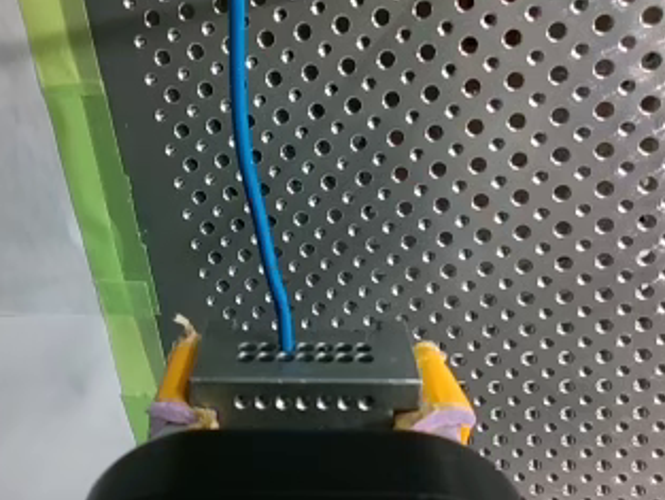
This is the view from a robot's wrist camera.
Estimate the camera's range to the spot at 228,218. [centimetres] 38 centimetres.
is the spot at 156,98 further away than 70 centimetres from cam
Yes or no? No.
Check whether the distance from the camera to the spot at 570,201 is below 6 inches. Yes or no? No.
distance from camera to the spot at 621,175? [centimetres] 33 centimetres.
